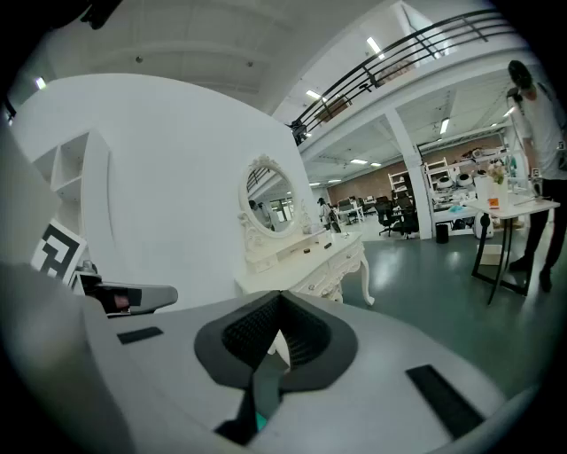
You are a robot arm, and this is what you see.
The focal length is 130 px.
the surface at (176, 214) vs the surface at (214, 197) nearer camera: the surface at (176, 214)
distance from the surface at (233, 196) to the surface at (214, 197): 13.6 centimeters
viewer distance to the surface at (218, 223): 86.3 centimeters
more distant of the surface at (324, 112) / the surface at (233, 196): the surface at (324, 112)
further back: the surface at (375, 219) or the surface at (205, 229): the surface at (375, 219)
